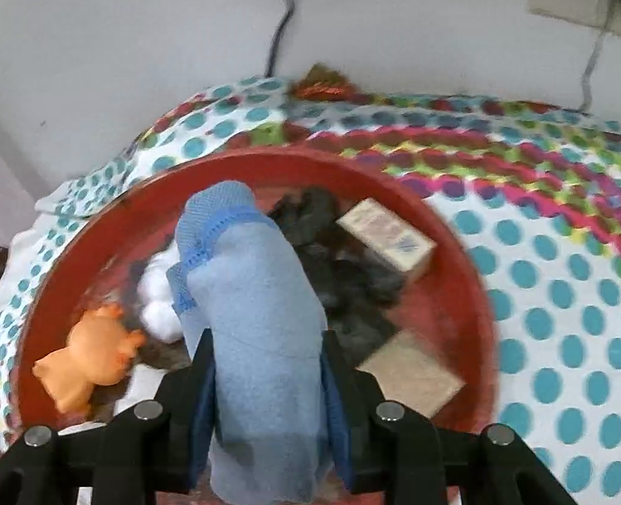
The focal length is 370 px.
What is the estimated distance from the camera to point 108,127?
50.7cm

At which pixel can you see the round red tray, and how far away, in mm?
[467, 270], 211 mm

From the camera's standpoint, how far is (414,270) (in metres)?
0.23

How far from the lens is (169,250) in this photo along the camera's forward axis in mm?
249

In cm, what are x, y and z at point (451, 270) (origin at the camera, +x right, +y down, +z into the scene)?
(9.0, 1.2, 22.4)

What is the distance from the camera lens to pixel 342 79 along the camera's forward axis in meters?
0.39

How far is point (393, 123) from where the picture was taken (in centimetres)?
35.6

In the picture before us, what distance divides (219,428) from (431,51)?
393mm

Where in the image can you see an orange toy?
(86, 361)

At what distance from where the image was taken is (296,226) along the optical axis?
0.842ft

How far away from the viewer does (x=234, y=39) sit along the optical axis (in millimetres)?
368

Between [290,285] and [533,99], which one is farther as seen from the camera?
[533,99]

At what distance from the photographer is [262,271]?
0.344 feet

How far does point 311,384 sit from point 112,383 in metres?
0.18

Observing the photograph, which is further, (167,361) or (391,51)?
(391,51)

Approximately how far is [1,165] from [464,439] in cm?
98.5

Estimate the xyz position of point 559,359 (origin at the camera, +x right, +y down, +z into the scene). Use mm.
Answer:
(171, 72, 204)

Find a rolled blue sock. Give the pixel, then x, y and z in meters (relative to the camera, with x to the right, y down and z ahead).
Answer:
(250, 306), at (-0.016, 0.015, 0.099)

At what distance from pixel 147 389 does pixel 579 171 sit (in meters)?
0.41

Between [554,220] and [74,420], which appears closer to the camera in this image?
[74,420]
